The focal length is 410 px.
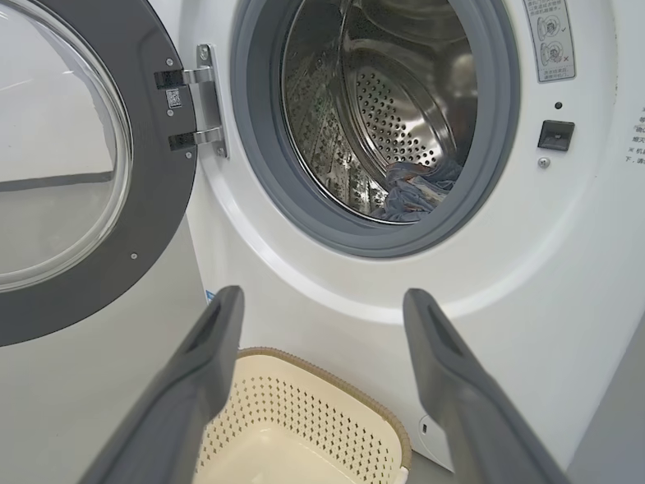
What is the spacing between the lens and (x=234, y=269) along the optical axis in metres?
0.63

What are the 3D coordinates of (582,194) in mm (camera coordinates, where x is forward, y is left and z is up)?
(307, -197, 36)

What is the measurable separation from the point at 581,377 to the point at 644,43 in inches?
10.47

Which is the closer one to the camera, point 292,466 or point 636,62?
point 636,62

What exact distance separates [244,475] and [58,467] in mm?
263

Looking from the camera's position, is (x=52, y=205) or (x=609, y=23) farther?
(x=52, y=205)

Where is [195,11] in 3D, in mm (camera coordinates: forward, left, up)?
(467, 152, 276)

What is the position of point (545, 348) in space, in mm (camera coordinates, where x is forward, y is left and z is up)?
(365, -199, -96)

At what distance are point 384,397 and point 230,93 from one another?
0.44 m

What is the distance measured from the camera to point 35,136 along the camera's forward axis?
399 mm

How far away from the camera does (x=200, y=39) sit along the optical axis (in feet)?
1.59

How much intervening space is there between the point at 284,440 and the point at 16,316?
0.38 metres

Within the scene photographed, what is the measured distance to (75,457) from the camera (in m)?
0.56

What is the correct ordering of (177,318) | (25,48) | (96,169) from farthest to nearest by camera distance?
(177,318) > (96,169) > (25,48)

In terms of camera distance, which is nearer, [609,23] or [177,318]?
[609,23]

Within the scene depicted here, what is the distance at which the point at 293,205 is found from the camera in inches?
20.28

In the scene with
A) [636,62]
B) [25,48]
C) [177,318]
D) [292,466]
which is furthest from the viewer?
[177,318]

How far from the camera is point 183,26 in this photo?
18.65 inches

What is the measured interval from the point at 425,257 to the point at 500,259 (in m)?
0.08

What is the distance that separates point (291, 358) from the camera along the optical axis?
55.5cm

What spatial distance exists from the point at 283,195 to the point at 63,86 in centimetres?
26.6

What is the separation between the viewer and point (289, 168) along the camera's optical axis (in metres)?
0.53

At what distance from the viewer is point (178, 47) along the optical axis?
1.590ft
